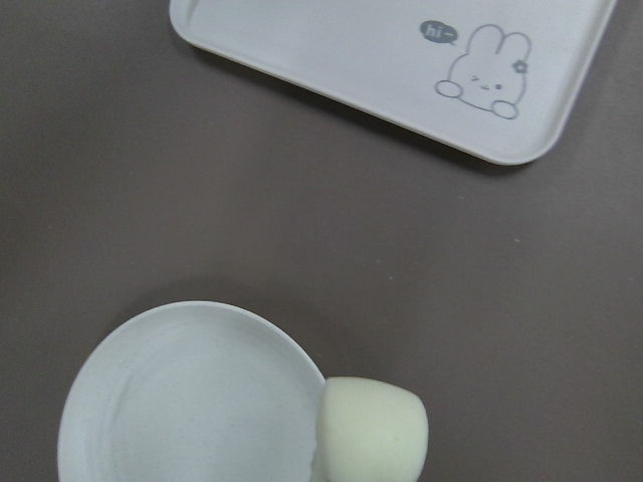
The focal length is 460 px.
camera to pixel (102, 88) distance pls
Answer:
approx. 37.9 centimeters
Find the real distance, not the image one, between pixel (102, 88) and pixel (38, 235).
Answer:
approx. 12.9 centimeters
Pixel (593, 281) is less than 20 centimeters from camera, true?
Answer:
no
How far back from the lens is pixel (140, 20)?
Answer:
approx. 38.3 centimeters
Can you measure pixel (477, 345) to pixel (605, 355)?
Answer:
approx. 7.9 centimeters
